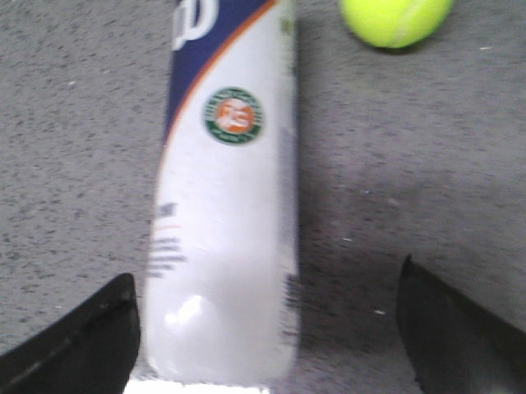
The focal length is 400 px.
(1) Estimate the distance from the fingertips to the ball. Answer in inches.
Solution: Roughly 7.7 inches.
